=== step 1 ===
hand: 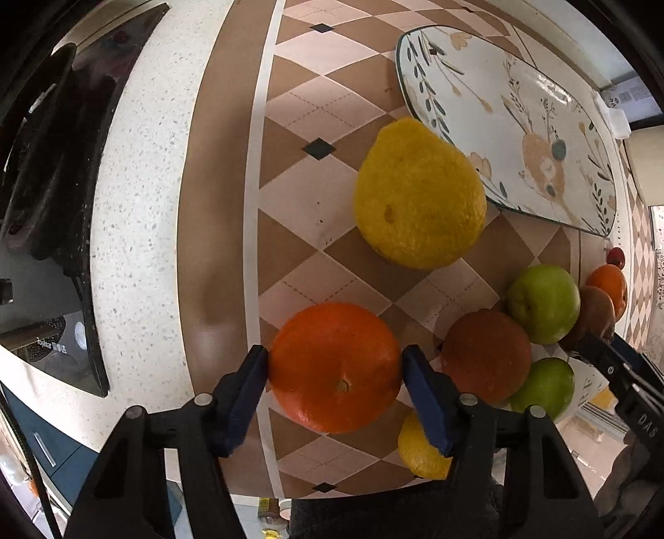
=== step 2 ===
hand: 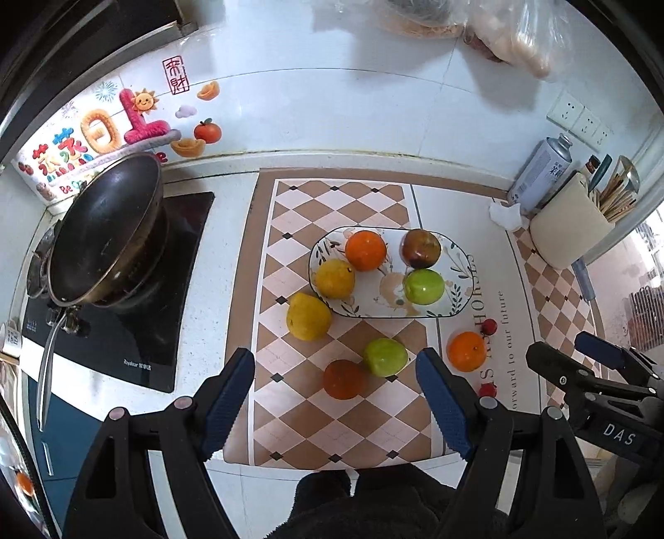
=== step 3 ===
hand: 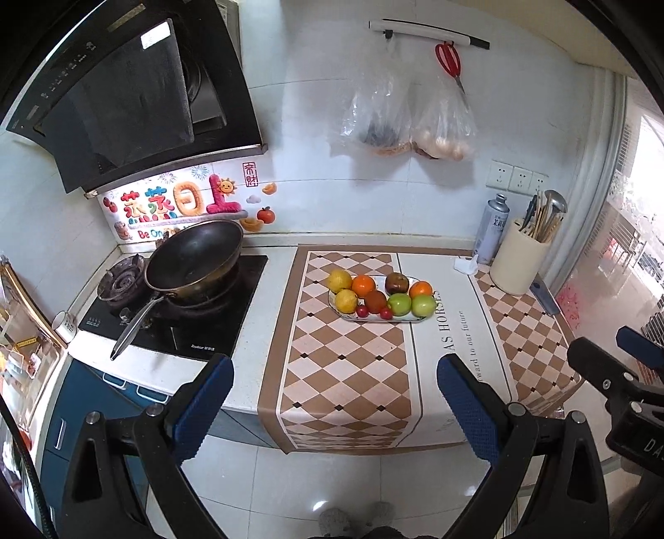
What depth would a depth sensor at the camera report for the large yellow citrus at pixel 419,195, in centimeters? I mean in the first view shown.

I'd say 8.3 cm.

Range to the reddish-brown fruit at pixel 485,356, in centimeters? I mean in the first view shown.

10.6 cm or so.

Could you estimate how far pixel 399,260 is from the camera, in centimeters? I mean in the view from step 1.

The camera is 10.3 cm from pixel 399,260.

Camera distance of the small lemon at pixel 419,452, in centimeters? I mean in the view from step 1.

11.3 cm, roughly.

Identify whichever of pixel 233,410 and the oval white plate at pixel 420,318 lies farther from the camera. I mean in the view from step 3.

The more distant is the oval white plate at pixel 420,318.

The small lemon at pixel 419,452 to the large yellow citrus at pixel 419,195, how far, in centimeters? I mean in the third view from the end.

13.0 cm

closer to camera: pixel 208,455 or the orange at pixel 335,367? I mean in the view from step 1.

pixel 208,455

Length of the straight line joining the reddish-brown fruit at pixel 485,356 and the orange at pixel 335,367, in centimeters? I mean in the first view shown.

Around 7.5 cm.

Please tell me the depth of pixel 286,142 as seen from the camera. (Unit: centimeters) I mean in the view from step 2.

46.1 cm from the camera.

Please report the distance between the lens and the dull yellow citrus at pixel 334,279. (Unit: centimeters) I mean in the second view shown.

34.4 cm, roughly.

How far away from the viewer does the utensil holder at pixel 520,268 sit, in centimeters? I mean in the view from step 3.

Approximately 59.8 cm.

